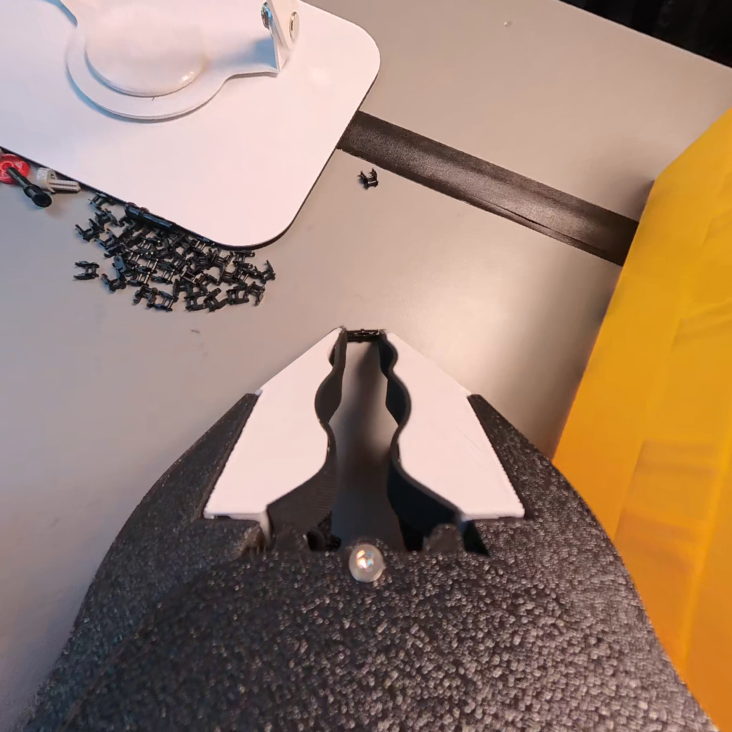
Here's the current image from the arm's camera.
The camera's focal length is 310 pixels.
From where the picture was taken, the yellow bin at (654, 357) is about 10 cm away.
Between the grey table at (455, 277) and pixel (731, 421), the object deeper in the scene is the grey table at (455, 277).
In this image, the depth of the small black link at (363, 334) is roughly 15 cm.
